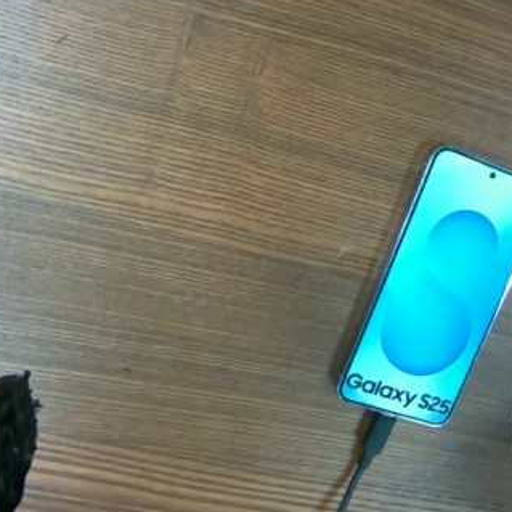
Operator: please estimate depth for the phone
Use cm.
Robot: 27.3 centimeters
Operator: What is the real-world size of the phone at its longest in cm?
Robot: 14.6 centimeters
